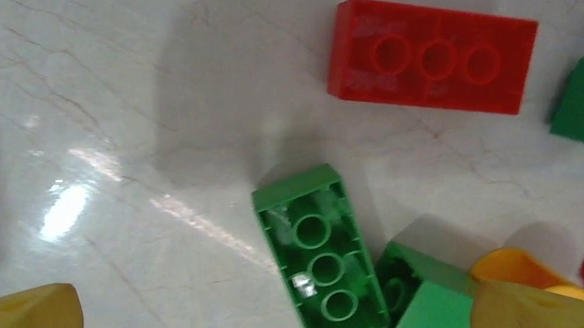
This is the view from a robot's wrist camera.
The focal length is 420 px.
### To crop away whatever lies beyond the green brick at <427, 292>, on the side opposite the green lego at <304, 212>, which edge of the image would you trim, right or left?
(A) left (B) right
B

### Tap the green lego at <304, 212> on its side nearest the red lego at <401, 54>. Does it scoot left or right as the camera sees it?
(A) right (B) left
B

